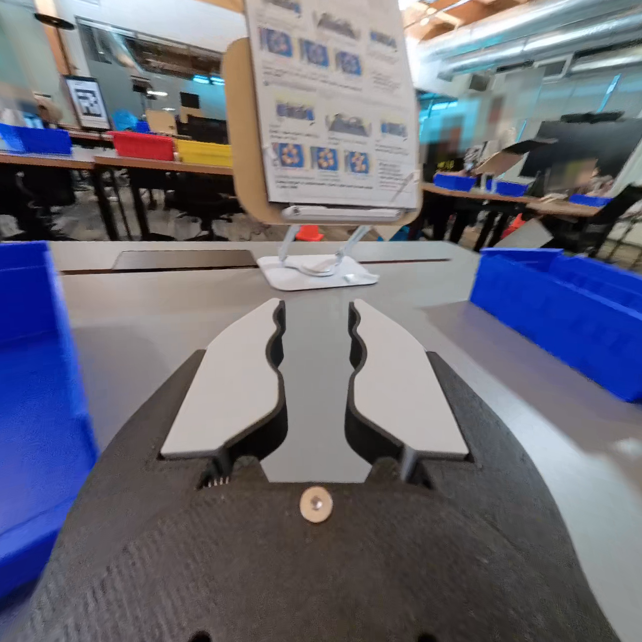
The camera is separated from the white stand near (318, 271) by 544 mm.
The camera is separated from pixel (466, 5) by 4614 mm.
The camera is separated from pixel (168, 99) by 4584 mm.
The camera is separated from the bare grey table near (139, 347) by 314 mm.
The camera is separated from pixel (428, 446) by 64 mm.
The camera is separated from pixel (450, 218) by 3173 mm.
